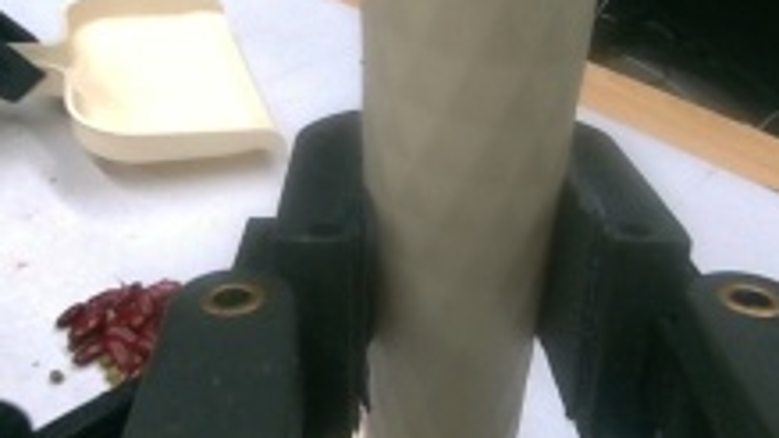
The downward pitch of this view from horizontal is 38°.
